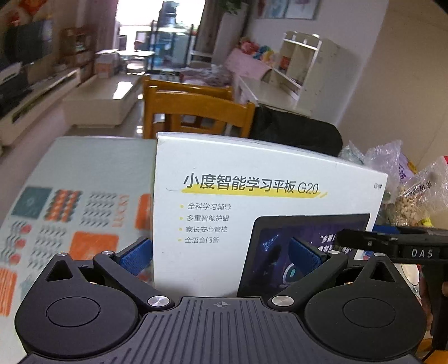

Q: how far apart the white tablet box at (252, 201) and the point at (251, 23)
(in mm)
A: 3615 millimetres
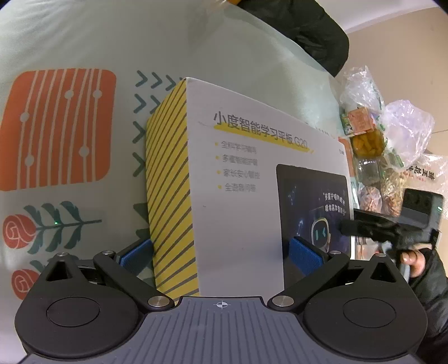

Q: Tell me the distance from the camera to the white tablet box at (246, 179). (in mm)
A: 127 millimetres
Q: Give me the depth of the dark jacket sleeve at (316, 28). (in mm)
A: 432 millimetres
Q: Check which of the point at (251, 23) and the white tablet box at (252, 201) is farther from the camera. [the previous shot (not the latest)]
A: the point at (251, 23)
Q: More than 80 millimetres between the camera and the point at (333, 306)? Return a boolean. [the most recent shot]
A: false
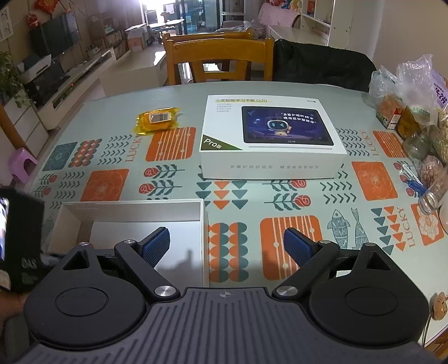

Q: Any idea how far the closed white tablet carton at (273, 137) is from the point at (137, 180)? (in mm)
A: 264 millimetres
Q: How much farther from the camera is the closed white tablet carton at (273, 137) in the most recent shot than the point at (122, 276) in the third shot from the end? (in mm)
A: 266 millimetres
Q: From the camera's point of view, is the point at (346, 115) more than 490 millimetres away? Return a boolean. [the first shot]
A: true
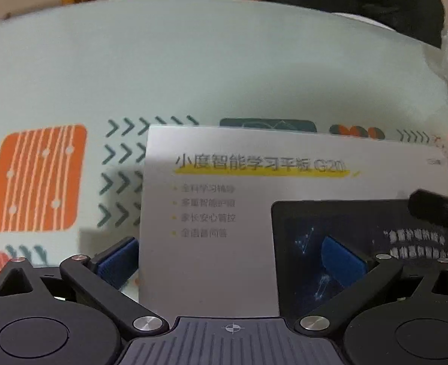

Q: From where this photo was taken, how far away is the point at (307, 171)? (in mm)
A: 165 millimetres
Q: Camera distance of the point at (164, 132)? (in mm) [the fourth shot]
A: 166 millimetres
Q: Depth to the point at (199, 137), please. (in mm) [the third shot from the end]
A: 113 millimetres
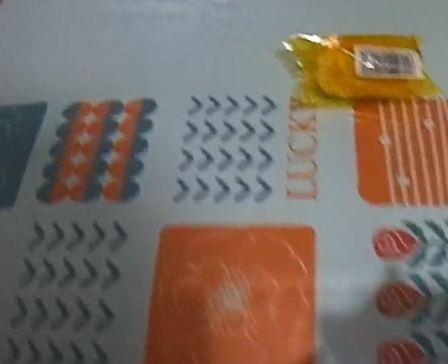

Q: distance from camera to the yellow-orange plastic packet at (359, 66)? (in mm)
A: 351 millimetres
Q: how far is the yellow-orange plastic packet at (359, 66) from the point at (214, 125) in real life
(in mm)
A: 115 millimetres
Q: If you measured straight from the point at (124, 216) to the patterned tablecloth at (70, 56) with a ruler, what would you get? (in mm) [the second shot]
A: 155 millimetres
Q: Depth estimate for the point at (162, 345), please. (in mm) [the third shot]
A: 35 millimetres
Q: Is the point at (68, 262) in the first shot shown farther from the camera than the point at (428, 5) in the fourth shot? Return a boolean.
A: false
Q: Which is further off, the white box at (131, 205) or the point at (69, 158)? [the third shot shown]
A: the point at (69, 158)
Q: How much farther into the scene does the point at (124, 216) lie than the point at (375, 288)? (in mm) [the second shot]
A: 90 millimetres
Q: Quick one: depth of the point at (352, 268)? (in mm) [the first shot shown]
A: 78 millimetres
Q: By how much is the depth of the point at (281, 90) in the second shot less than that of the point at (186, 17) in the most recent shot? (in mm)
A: 141 millimetres
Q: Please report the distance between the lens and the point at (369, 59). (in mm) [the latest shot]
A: 349 millimetres
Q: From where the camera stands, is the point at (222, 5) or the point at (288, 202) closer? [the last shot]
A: the point at (288, 202)
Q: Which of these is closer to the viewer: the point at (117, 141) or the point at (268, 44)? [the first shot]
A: the point at (117, 141)
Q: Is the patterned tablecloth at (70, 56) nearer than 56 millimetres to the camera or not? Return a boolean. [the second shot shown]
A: false
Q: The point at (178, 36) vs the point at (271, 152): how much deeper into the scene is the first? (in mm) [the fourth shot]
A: 140 millimetres
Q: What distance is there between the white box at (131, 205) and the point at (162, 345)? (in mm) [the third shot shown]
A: 269 millimetres
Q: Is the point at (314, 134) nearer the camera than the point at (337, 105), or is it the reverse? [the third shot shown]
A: the point at (314, 134)
